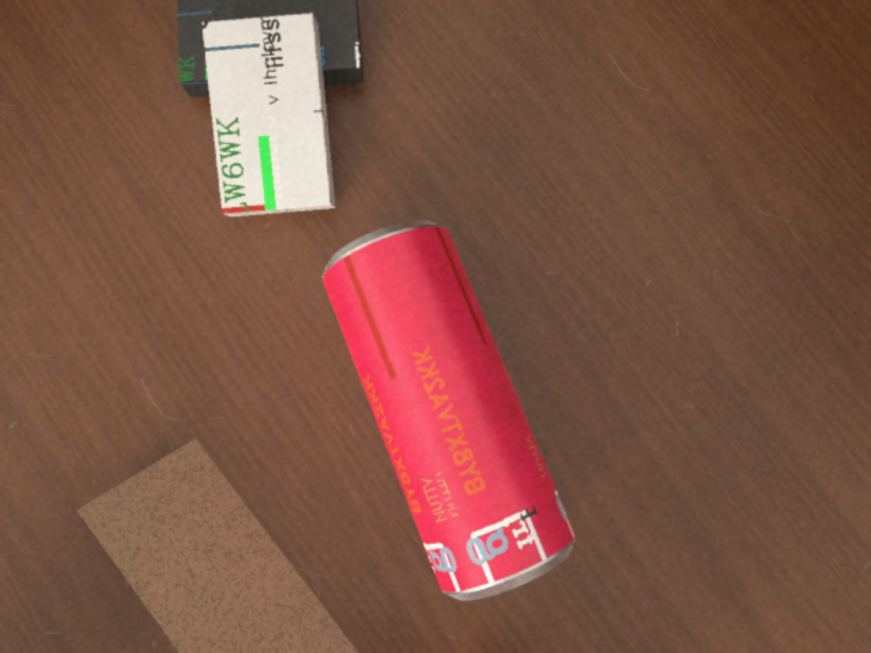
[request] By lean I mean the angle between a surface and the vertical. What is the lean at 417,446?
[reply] About 55°.
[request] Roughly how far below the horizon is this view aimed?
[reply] About 81°.
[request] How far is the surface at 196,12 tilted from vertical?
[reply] About 90°.
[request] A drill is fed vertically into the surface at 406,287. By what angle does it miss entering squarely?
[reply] About 4°.
